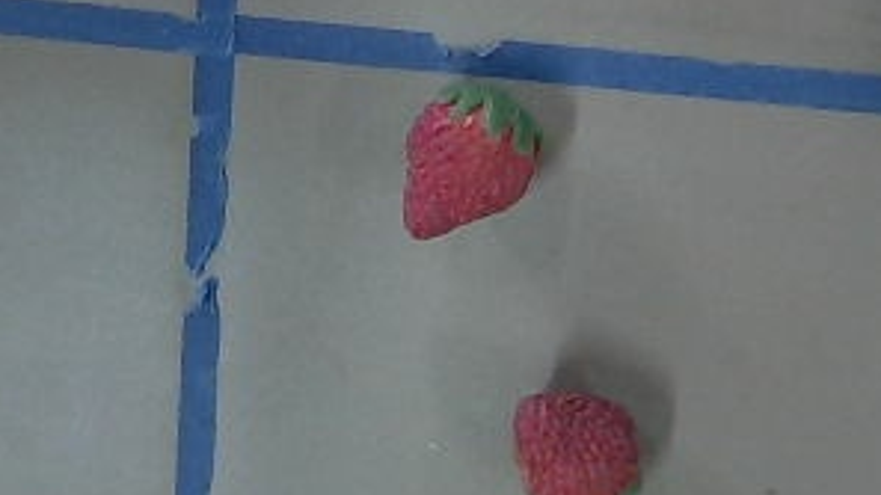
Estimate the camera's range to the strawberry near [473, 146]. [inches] 12.4
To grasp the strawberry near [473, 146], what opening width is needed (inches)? 1.2
